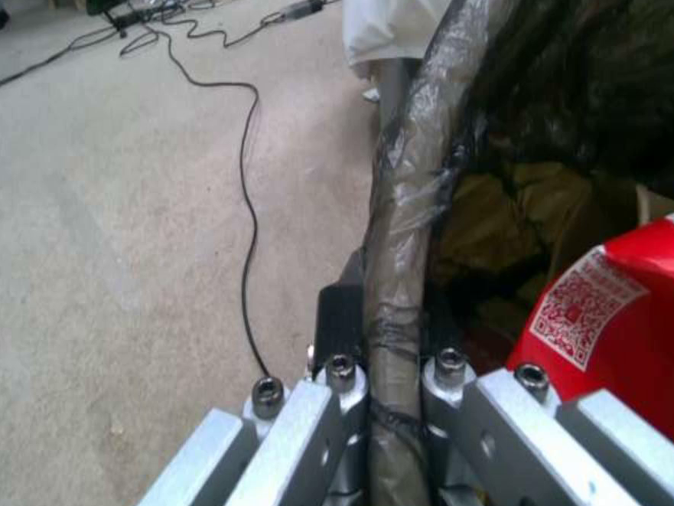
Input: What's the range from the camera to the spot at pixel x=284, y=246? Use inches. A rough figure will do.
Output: 28 inches.
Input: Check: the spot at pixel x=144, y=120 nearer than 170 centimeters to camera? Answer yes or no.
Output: Yes.
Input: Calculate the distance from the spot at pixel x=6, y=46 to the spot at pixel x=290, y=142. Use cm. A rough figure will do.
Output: 161 centimeters.
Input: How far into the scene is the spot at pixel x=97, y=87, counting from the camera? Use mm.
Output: 1289 millimeters.
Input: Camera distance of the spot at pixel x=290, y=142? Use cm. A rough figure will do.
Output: 93 centimeters.
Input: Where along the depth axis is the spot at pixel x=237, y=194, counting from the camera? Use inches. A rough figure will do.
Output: 32 inches.
